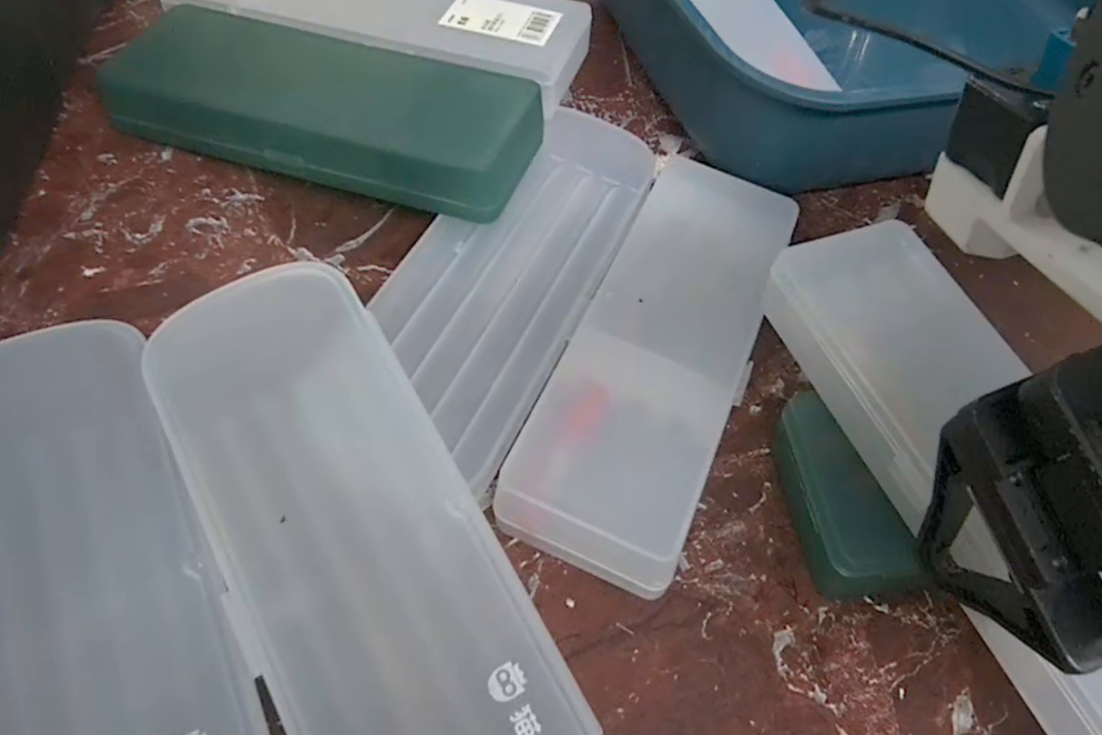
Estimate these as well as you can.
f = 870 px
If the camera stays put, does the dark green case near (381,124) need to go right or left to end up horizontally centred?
Right.
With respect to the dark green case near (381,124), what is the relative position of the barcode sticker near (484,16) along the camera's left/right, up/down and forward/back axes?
Right: 37 mm / up: 66 mm / forward: 63 mm.
